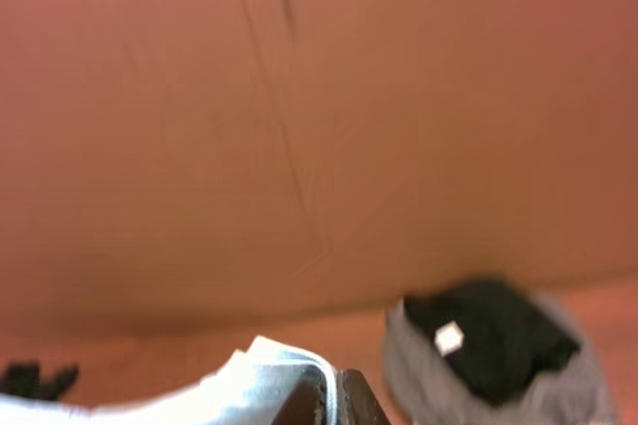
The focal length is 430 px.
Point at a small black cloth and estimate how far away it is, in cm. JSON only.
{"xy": [516, 346], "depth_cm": 58.9}
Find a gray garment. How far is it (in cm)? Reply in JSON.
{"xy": [563, 413], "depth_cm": 54.3}
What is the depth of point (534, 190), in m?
0.675
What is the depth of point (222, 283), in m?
0.796
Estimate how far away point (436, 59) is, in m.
0.541
